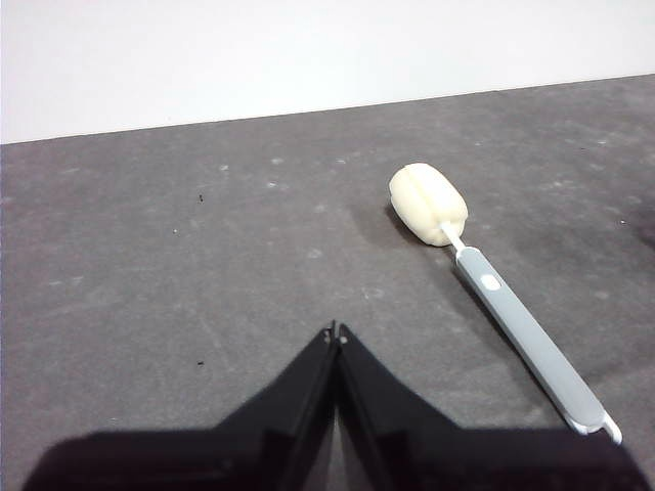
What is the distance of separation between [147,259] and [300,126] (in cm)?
37.2

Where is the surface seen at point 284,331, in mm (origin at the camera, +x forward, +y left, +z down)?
(315, 35, 58)

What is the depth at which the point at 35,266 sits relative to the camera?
1.303ft

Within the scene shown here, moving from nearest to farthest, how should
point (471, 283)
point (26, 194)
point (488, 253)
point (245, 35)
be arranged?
1. point (471, 283)
2. point (488, 253)
3. point (26, 194)
4. point (245, 35)

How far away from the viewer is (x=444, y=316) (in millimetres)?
322

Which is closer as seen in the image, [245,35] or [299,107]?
[245,35]

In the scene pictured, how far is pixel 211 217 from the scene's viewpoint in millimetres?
465

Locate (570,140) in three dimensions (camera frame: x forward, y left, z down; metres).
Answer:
(0.613, -0.309, -0.139)

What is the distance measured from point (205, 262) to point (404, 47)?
52.6cm

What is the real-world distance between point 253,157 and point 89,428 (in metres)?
0.406

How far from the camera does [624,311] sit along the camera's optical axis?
0.321 m

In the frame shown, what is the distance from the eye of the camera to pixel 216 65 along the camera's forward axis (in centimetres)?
68.2

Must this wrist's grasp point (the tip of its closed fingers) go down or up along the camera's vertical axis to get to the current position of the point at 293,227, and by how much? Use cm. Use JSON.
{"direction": "up", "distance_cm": 4.4}

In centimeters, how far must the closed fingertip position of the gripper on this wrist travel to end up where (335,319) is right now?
18.8

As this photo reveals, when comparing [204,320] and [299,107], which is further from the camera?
[299,107]

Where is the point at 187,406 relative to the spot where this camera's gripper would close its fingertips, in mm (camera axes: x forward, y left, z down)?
(132, 84, 64)

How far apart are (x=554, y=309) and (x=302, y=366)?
275 millimetres

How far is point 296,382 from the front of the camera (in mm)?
95

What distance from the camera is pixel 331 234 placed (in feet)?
1.400

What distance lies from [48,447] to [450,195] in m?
0.324

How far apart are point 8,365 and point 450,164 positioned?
18.51 inches

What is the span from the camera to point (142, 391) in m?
0.277

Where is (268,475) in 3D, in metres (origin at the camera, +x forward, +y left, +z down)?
(0.057, 0.008, 0.028)

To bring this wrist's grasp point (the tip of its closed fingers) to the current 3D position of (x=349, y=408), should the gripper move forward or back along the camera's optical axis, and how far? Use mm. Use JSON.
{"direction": "back", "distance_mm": 34}

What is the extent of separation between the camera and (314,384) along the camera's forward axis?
0.094 m

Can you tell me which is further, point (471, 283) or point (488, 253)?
point (488, 253)

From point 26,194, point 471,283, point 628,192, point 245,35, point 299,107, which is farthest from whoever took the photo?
point 299,107
